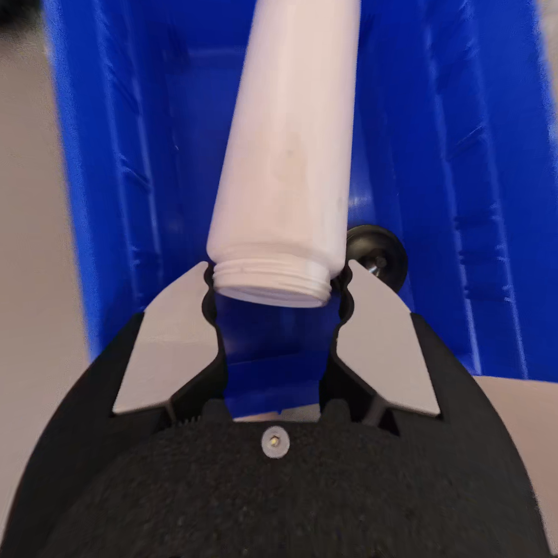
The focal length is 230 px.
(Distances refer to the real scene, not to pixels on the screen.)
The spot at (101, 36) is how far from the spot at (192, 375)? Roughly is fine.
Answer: Approximately 7 in.
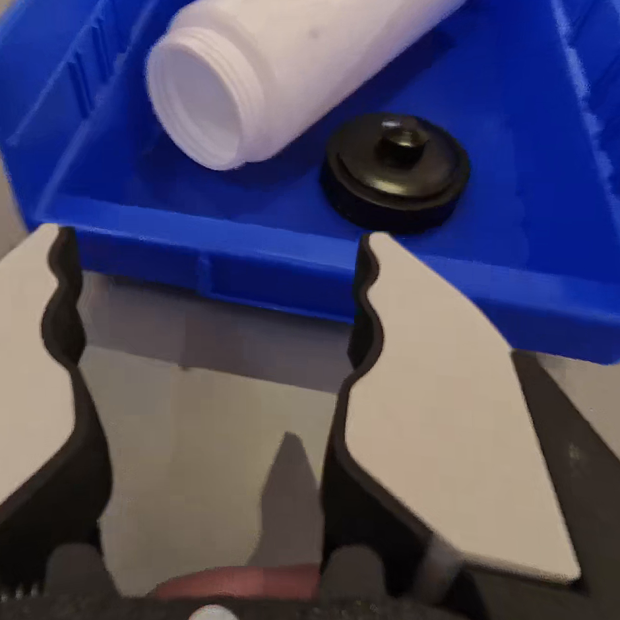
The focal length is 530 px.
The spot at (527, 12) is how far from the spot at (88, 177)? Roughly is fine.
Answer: Approximately 10 in.
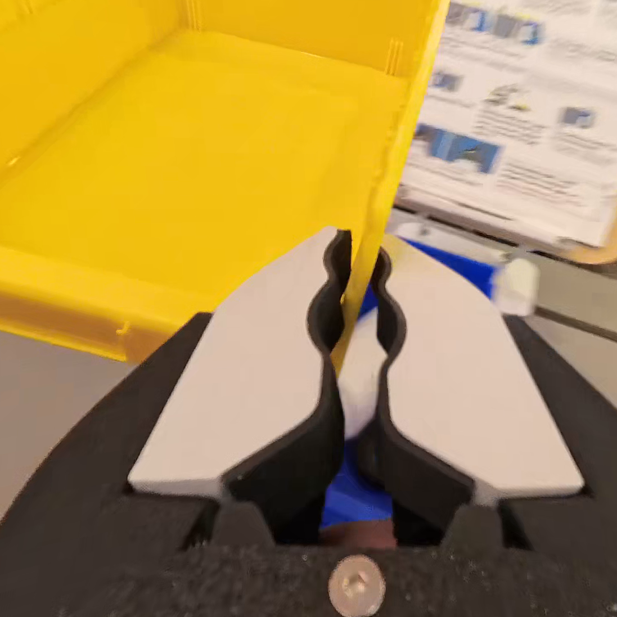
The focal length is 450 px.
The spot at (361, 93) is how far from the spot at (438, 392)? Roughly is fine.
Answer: Approximately 11 in.
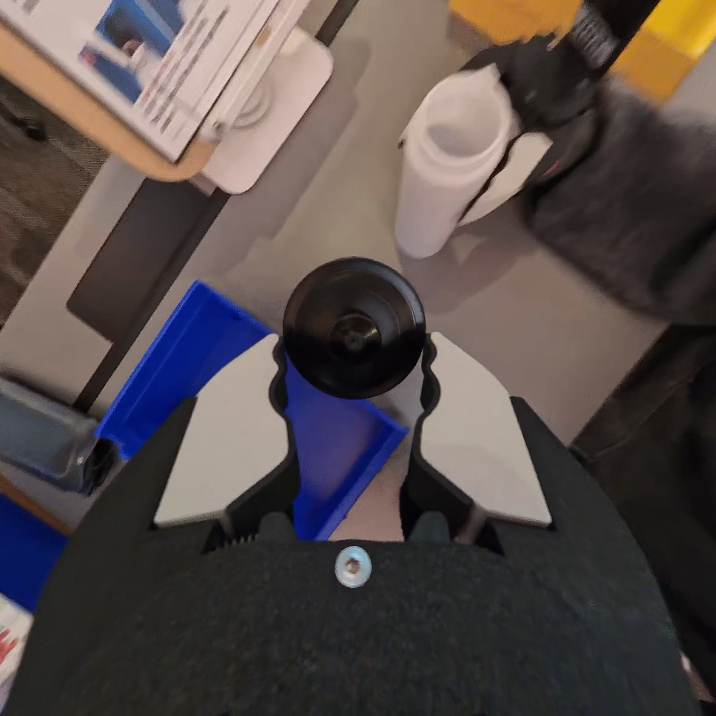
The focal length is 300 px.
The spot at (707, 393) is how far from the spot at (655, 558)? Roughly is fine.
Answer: Approximately 9 in.
